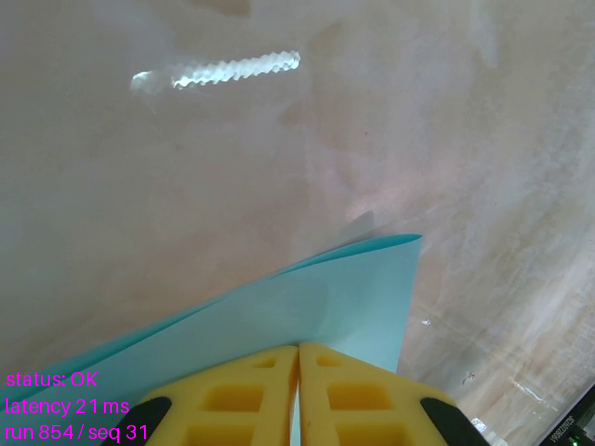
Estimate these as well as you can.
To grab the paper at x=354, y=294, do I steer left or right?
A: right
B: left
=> A
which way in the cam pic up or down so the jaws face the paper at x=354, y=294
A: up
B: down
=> A
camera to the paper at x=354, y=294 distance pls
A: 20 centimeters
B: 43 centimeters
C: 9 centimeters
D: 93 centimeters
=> C
